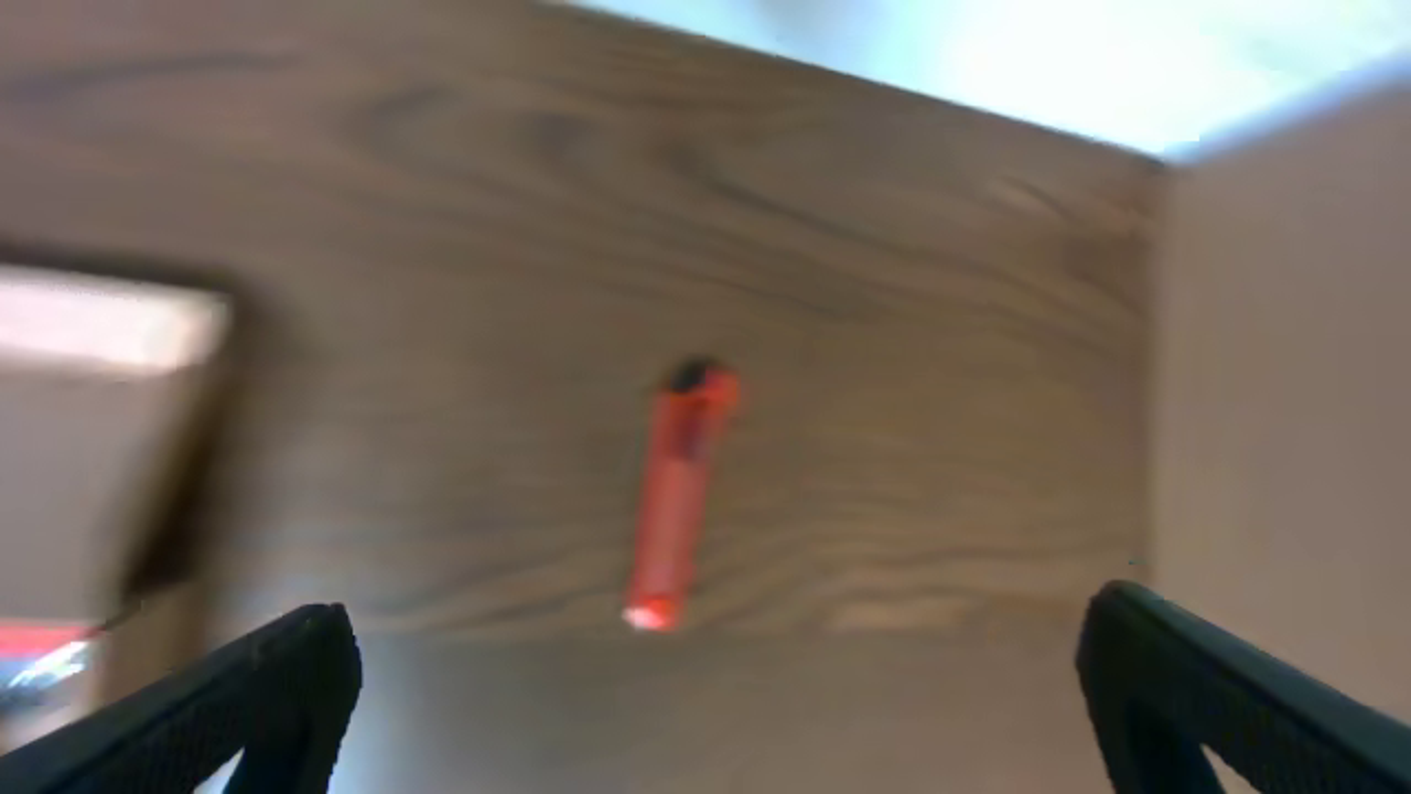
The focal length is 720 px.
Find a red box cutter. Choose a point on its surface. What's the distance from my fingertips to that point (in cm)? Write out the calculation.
Where the fingertips would meet: pixel (697, 656), depth ~ 9.5 cm
Red box cutter: pixel (697, 398), depth ~ 41.4 cm
Ahead = object depth - fingertip depth = 41.4 - 9.5 = 31.9 cm
Right of the fingertips ~ -0.1 cm
Down from the fingertips ~ -3.2 cm
Distance = sqrt(ahead**2 + right**2 + down**2) = sqrt(31.9**2 + (-0.1)**2 + (-3.2)**2) = 32.1 cm
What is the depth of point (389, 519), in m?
0.358
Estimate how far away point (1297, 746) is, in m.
0.062
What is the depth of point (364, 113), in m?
0.365
